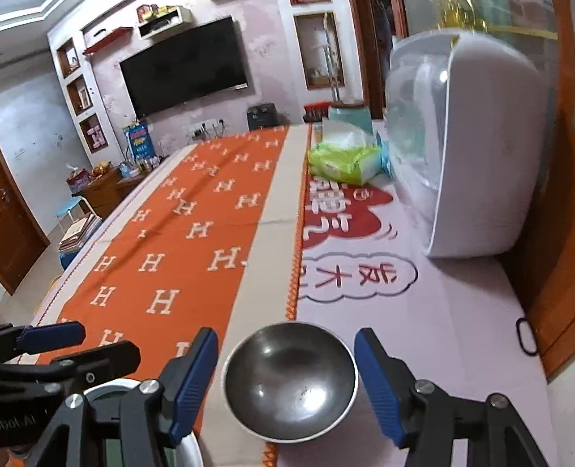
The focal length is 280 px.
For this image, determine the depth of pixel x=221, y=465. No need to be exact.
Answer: 0.18 meters
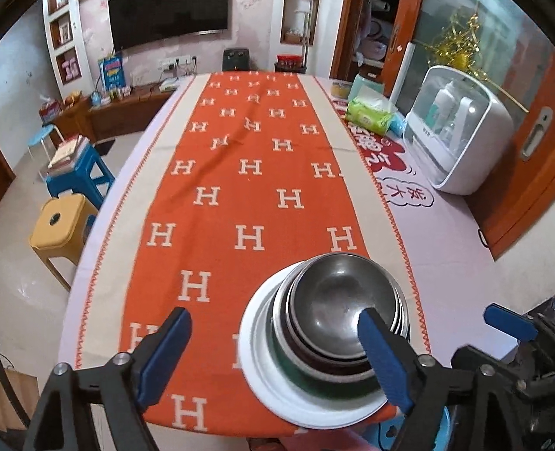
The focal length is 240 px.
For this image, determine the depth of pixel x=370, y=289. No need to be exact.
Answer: 0.22 meters
